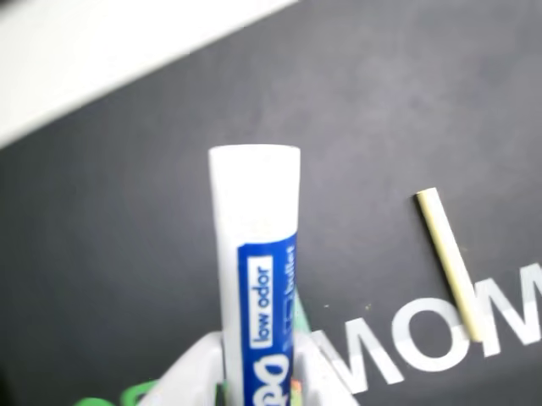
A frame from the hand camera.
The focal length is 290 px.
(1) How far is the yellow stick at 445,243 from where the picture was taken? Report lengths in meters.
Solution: 0.151 meters
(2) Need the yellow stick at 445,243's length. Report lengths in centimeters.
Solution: 8.5 centimeters
